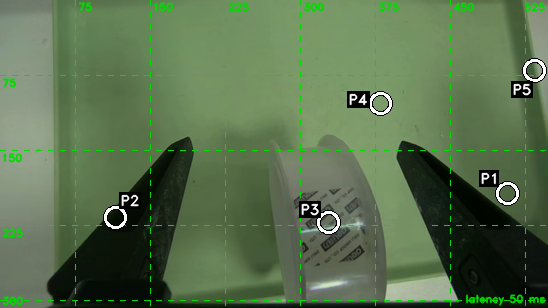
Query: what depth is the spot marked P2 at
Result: ~3.1 in
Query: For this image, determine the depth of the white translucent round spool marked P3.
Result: ~4.4 in
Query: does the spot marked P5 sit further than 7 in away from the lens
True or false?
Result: True
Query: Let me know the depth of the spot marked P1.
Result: ~9.2 in
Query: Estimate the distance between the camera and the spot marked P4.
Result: ~9.1 in
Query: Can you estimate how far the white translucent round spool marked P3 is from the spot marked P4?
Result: ~6.0 in
